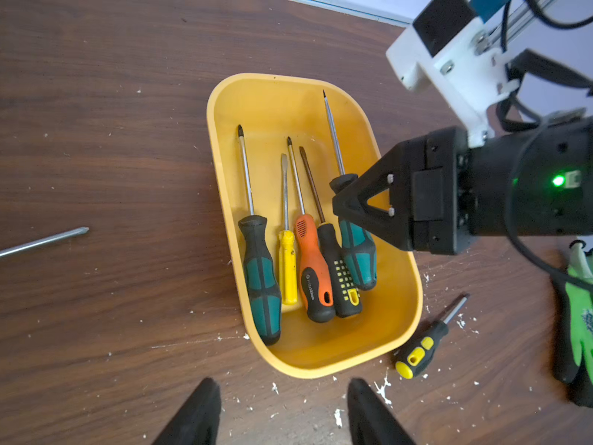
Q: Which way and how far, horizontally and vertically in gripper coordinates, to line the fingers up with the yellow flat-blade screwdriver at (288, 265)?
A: 0.3 inches to the right / 1.7 inches down
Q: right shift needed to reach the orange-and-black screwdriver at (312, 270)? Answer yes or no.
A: Yes
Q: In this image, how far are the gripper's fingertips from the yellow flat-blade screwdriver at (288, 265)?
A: About 5.9 inches
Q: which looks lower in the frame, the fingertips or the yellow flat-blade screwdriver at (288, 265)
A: The fingertips
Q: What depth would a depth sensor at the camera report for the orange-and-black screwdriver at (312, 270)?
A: About 9.3 inches
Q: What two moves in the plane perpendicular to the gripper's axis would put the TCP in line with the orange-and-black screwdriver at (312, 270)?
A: 1.2 inches to the right / 1.7 inches down
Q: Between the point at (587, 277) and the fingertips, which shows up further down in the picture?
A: The fingertips
